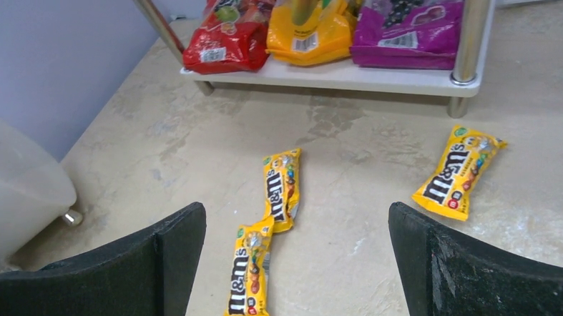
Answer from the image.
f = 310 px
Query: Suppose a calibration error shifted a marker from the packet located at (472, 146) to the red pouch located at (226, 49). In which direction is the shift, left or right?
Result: Left.
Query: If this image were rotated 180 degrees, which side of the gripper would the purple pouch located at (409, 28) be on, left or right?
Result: Left.
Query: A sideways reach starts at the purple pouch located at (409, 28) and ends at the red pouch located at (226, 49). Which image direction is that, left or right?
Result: Left.
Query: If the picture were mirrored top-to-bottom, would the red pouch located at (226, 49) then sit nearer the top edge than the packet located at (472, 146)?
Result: No.
